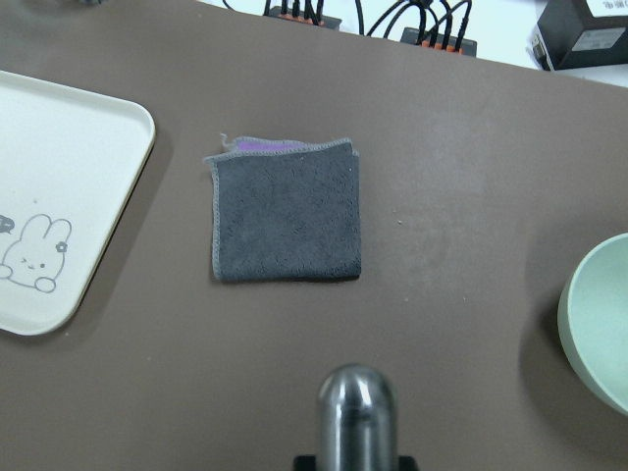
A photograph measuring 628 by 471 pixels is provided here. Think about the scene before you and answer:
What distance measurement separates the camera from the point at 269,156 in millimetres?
404

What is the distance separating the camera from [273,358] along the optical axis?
0.352 m

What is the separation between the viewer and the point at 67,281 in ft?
1.229

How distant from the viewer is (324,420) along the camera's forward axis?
13.6cm

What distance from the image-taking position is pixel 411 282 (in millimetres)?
372

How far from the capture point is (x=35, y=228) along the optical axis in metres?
0.392

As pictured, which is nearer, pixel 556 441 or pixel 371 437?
pixel 371 437

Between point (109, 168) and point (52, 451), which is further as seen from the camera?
point (109, 168)

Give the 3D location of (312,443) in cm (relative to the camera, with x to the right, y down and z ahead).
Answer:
(-0.2, 15.2, 33.1)

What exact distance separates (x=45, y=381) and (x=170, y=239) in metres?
0.143

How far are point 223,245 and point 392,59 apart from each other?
0.251m

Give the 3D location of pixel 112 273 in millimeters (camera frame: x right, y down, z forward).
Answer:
(-169, 33, 379)

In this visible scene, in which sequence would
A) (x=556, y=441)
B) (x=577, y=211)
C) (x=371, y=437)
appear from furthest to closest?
(x=577, y=211) → (x=556, y=441) → (x=371, y=437)

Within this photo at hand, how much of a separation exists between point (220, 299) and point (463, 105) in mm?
287

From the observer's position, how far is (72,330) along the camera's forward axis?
362mm

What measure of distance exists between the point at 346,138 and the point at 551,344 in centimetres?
23.7

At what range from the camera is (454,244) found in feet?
1.256

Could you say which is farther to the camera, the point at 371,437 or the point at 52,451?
the point at 52,451

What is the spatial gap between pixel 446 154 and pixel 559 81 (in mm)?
142

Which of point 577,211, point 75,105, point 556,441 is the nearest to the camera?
point 556,441

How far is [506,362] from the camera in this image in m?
0.348

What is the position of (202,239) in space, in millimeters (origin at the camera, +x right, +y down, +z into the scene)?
(-96, 5, 388)

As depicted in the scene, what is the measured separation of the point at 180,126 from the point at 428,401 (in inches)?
12.73
